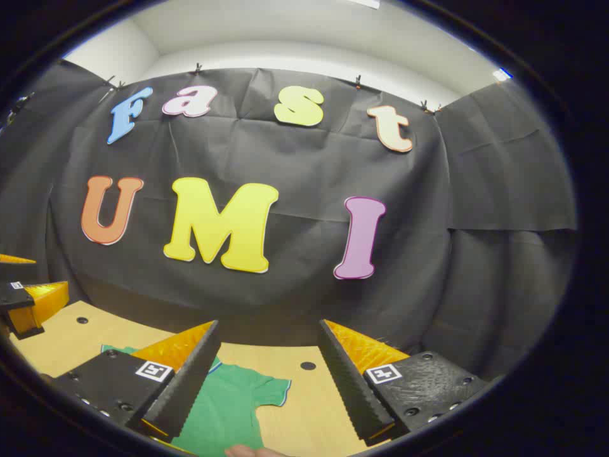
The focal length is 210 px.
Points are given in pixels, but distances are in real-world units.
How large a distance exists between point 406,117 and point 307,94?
529mm

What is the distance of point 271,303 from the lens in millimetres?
634

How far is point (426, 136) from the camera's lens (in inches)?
31.00

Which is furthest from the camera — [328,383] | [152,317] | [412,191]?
[412,191]

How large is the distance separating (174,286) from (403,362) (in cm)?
69.7

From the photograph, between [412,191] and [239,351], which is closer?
[239,351]

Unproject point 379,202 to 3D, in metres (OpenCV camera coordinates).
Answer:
(0.273, -0.105, 0.696)

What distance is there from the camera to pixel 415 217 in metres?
0.726

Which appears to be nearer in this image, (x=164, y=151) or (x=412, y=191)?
(x=164, y=151)

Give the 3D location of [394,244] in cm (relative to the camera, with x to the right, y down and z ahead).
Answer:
(34.2, 6.3, 71.1)

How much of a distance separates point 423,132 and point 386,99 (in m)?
0.273

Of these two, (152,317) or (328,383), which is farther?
(152,317)

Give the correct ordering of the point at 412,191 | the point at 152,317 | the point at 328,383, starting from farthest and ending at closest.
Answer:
the point at 412,191
the point at 152,317
the point at 328,383

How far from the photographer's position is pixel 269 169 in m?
0.646

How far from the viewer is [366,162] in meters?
0.732

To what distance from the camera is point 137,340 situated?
0.413 meters

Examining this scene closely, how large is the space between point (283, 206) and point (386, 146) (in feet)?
1.780

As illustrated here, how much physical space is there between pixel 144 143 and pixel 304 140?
2.037 ft

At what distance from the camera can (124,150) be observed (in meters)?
0.495

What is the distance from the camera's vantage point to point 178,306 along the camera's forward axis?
550mm

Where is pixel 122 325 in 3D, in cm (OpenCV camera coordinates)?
(-68.0, 43.1, 44.0)

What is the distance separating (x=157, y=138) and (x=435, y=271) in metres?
1.247

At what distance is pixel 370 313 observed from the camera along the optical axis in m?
0.700
